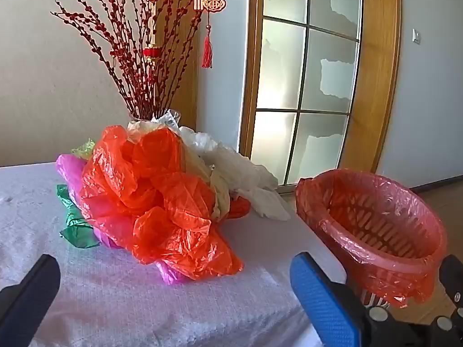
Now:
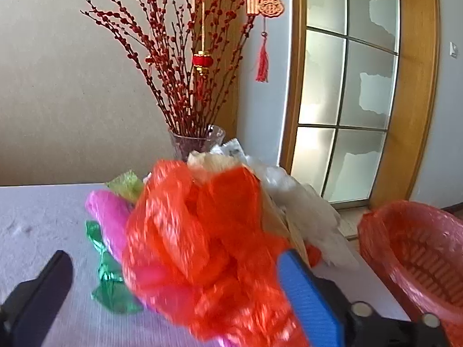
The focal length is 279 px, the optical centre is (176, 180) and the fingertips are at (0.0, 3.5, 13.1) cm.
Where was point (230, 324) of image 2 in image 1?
[165, 249]
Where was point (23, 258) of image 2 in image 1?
[5, 220]
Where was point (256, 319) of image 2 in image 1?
[183, 244]
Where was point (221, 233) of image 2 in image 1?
[149, 174]
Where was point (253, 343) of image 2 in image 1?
[184, 265]
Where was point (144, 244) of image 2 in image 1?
[93, 181]
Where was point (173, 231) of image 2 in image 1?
[110, 166]
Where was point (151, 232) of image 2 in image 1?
[97, 171]
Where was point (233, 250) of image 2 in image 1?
[159, 186]
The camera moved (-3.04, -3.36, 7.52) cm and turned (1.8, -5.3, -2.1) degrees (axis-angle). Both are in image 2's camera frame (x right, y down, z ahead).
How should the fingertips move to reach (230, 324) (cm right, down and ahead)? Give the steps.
In image 1: (165, 249)
Lens distortion: too large to triangulate
Estimated depth: about 18.6 cm
Right of the camera: about 4.1 cm
Down from the camera: about 10.8 cm
Offset = (right, down, depth) - fingertips = (4.1, 10.8, 18.6) - (0.0, 3.5, 13.1) = (4.1, 7.3, 5.5) cm
Would the fingertips close on that exact spot? no
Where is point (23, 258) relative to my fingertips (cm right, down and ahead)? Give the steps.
In image 1: (5, 220)
Lens distortion: too large to triangulate
Estimated depth: about 29.3 cm
Right of the camera: about -18.7 cm
Down from the camera: about 9.5 cm
Offset = (right, down, depth) - fingertips = (-18.7, 9.5, 29.3) - (0.0, 3.5, 13.1) = (-18.7, 6.0, 16.2) cm
Would the fingertips close on that exact spot? no
